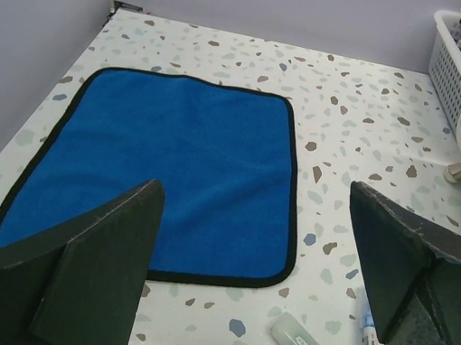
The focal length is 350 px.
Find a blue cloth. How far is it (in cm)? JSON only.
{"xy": [216, 142], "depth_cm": 43.4}
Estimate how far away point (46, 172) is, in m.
0.360
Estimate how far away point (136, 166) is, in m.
0.385
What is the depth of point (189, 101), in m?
0.470
